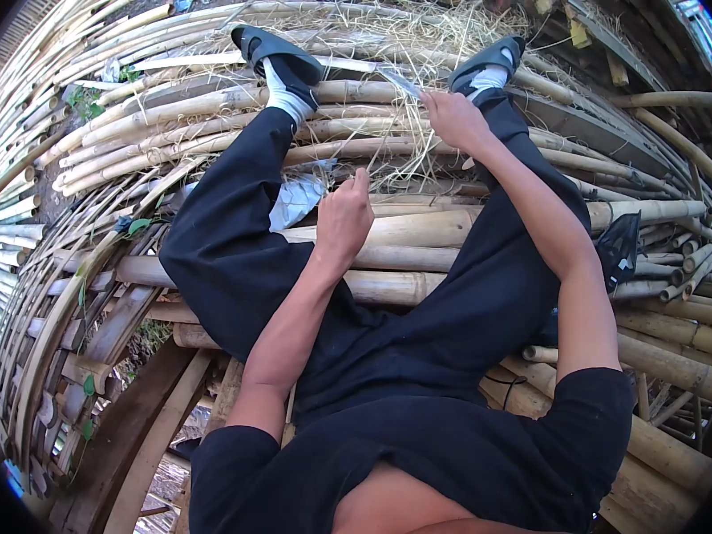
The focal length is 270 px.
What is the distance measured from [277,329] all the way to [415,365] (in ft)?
0.687

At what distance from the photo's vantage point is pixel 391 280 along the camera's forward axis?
0.453m

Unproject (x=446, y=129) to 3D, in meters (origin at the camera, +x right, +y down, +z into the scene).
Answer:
(0.133, -0.201, 0.347)

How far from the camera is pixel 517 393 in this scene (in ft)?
1.742

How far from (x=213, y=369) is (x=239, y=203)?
79.1 cm

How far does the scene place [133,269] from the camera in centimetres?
39.8

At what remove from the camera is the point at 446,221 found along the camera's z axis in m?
0.481

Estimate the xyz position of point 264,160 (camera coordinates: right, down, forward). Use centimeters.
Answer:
(-15.4, -17.7, 41.7)

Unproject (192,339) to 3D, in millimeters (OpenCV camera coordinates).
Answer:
(-369, 165, 521)

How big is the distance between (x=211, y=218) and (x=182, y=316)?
324 millimetres

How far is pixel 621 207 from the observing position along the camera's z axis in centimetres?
46.8

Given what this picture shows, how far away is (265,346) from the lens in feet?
1.127

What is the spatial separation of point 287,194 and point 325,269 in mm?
329

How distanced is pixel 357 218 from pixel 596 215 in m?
0.604

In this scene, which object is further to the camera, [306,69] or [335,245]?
[306,69]

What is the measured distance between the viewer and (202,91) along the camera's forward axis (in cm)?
56.9

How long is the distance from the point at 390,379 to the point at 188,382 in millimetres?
465

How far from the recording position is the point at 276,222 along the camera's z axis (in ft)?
1.940

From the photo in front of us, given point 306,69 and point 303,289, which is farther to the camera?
point 306,69

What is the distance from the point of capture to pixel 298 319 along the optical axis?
0.344 metres
